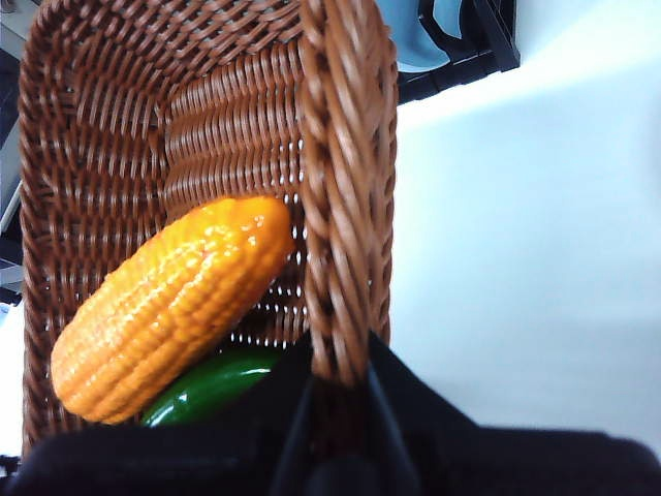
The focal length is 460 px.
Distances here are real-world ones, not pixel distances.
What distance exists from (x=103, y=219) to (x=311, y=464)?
17.9 centimetres

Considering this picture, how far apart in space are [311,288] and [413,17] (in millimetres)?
383

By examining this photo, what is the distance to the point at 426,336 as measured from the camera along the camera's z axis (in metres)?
0.350

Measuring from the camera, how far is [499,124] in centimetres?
39.4

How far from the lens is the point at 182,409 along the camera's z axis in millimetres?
159

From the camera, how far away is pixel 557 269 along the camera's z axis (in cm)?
31.2

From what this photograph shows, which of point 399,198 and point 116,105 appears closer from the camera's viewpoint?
point 116,105

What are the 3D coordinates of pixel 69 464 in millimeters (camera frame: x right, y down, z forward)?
(-30, 25, 53)

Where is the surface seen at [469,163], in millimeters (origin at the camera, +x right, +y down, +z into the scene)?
(110, -70, 395)

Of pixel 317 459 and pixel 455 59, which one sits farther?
pixel 455 59

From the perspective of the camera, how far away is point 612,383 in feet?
0.871

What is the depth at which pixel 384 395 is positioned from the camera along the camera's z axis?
9.0 centimetres

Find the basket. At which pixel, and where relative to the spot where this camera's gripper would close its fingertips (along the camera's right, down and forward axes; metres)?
(125,135), offset (-0.109, -0.083, 0.105)

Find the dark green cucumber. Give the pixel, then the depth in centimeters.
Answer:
[208,385], 16.0 centimeters

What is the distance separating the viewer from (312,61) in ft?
0.355

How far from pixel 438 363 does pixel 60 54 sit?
29.2 centimetres

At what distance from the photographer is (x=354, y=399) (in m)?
0.104

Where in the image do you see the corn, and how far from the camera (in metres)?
[170, 304], 0.153 metres

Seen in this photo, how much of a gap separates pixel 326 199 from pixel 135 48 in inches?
6.90
